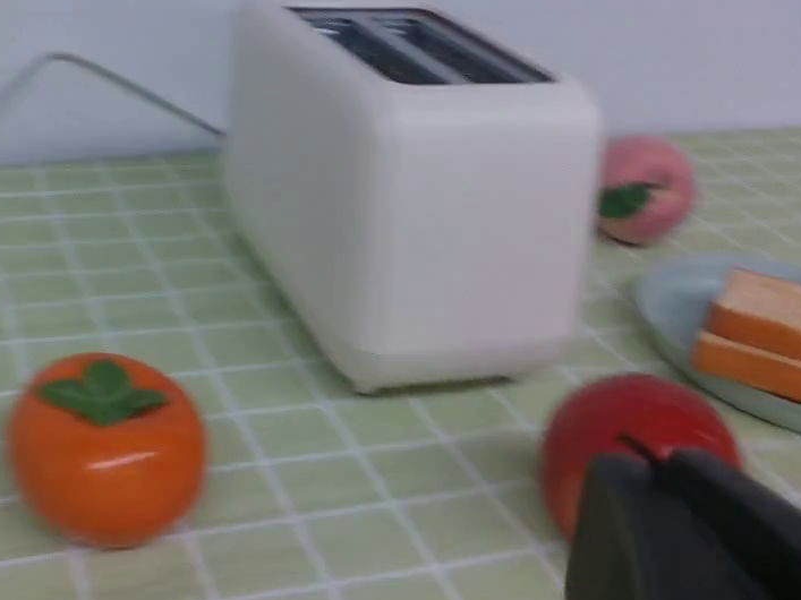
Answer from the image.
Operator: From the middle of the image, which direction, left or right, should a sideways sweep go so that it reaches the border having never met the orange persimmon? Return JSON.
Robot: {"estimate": "right"}
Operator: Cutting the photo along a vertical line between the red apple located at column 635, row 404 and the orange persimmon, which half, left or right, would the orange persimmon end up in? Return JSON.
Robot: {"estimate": "left"}
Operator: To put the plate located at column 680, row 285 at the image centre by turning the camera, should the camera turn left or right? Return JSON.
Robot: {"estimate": "right"}
